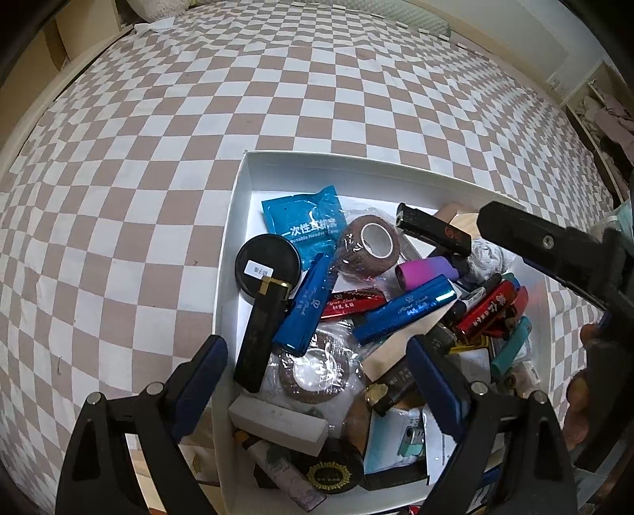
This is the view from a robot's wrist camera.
How far is point (x=418, y=156) from point (x=396, y=216)? (Unit: mm)
Answer: approx. 120 mm
Please report the distance between the lens and point (x=407, y=420). (Unit: mm)
Answer: approx. 141 mm
How far does the camera sit from point (x=224, y=134)? (Unit: mm)
Answer: approx. 223 mm
Quick one: depth of point (x=418, y=156)? (Unit: mm)
Answer: approx. 247 mm
Need depth of point (x=331, y=240) from the camera. (Unit: mm)
Answer: approx. 191 mm
How far off is point (x=392, y=289) from whoever took this picture? (Unit: mm)
Answer: approx. 181 mm
